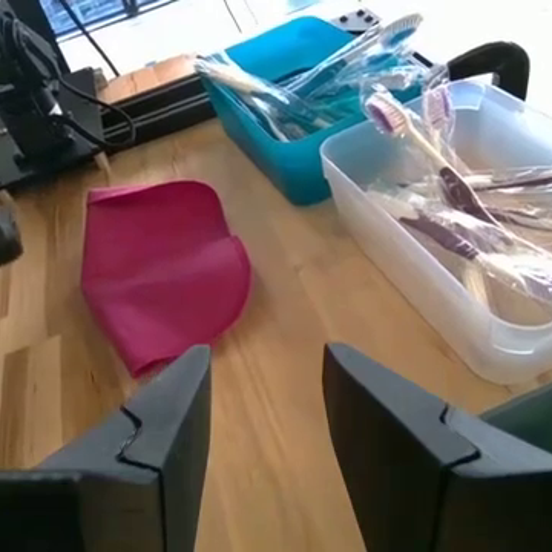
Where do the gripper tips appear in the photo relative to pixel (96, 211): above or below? In the photo, the gripper tips are below pixel (96, 211).
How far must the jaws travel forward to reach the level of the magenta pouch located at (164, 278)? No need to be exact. 23 centimetres more.
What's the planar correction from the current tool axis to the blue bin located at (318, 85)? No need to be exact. Go 6 centimetres right and 6 centimetres up.
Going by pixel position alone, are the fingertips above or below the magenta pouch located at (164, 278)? The fingertips appear below the magenta pouch located at (164, 278) in the image.
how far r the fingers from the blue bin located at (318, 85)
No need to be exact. I estimate 36 centimetres.
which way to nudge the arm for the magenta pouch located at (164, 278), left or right The answer is left.
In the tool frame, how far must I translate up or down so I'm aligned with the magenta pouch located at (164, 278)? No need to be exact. It's 7 centimetres down in the gripper's frame.
